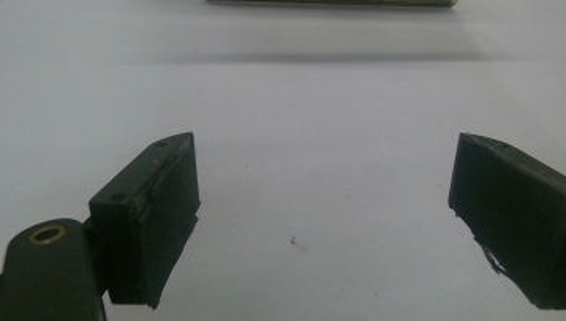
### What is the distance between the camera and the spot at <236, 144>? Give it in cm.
18.0 centimeters.

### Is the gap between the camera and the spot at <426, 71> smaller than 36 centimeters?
Yes.

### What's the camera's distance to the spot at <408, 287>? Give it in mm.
Approximately 147 millimeters.

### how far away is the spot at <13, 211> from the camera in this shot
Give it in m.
Its depth is about 0.141 meters.

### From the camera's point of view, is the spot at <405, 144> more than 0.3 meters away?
No.

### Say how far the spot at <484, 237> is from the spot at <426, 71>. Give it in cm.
About 19.4 centimeters, straight-line.

